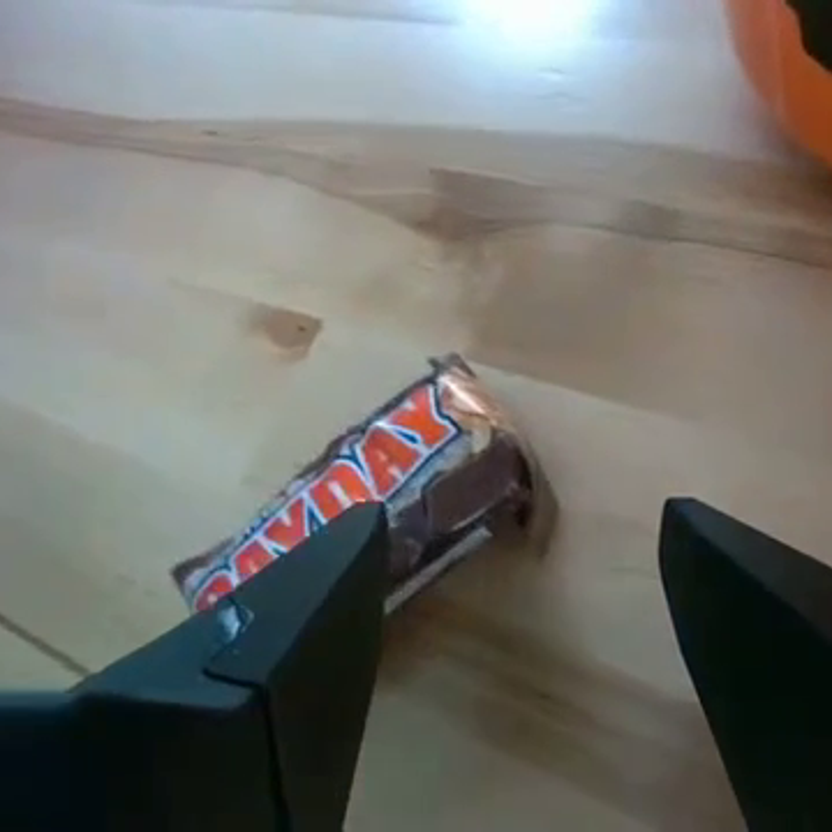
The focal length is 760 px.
end effector centering move for the brown candy bar (cm) ... 1.7 to the left, then 0.5 up
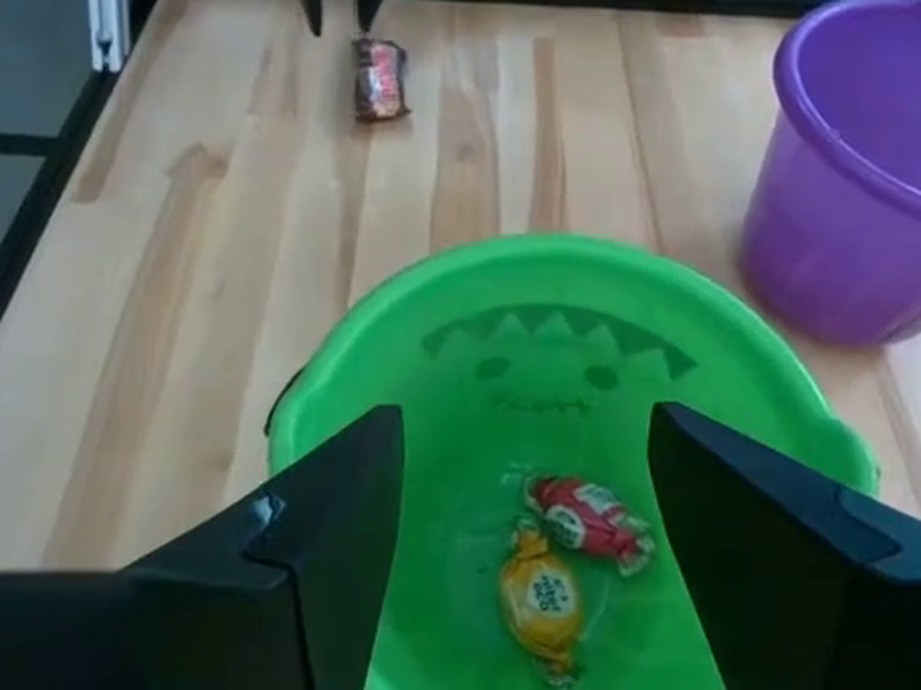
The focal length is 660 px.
end effector centering move for the red candy near (586,515) (cm) ... 3.4 to the right, then 12.2 down
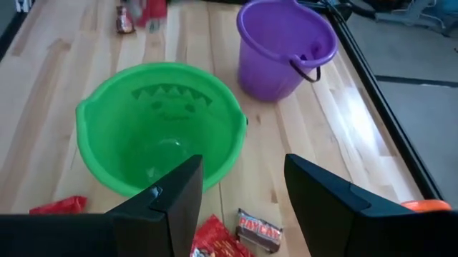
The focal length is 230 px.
end effector centering move for the red packet near (70,205) (cm) ... 20.9 to the left, then 13.9 down
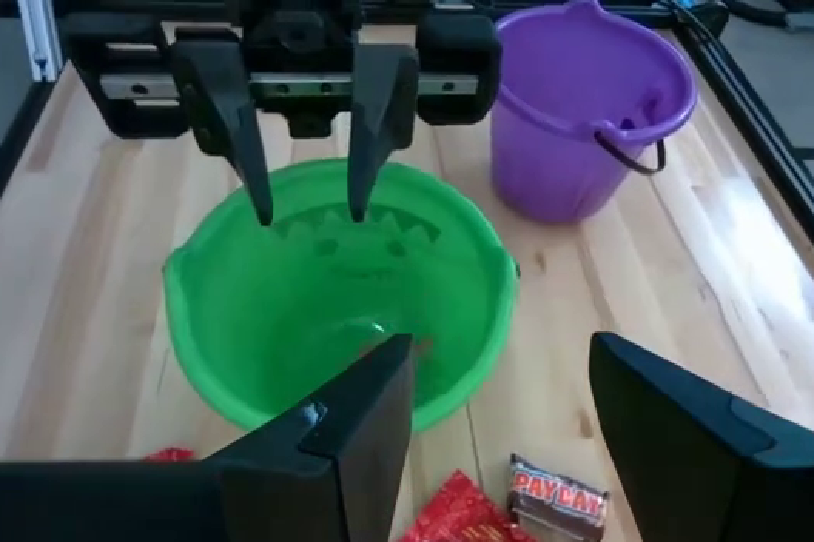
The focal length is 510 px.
end effector centering move for the brown PayDay bar (cm) ... 4.0 to the right, then 18.3 down
